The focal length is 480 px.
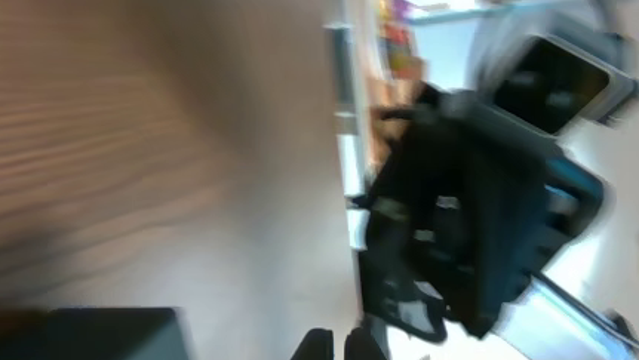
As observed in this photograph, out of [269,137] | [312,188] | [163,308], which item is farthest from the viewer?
[312,188]

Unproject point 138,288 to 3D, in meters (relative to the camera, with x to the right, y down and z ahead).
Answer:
(-0.132, 0.079, 0.356)

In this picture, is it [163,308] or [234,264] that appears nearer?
[163,308]

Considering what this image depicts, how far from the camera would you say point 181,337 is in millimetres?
256

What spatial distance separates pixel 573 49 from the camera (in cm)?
18.0

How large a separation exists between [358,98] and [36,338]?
3.223 feet

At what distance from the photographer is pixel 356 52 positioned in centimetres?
114.3

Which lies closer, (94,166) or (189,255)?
(94,166)

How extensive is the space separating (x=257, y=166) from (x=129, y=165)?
0.227m

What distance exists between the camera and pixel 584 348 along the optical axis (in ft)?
1.121

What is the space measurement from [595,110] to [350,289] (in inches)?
33.43

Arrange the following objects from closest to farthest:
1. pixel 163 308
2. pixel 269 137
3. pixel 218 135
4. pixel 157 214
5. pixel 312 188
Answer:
pixel 163 308, pixel 157 214, pixel 218 135, pixel 269 137, pixel 312 188

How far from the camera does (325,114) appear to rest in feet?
2.881

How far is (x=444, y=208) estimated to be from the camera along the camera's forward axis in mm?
221

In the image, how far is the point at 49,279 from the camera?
280 mm

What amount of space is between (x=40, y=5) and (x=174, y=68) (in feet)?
0.447

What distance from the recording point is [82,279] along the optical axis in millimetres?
305

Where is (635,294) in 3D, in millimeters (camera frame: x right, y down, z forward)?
(1624, 587, 2399)

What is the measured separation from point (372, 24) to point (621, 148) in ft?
5.562

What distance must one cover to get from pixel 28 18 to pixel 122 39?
0.079 m

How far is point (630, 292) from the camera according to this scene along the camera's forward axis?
2399mm

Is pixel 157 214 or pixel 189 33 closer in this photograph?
pixel 157 214

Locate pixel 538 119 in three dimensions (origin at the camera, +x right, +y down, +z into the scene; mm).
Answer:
(96, -27, 207)
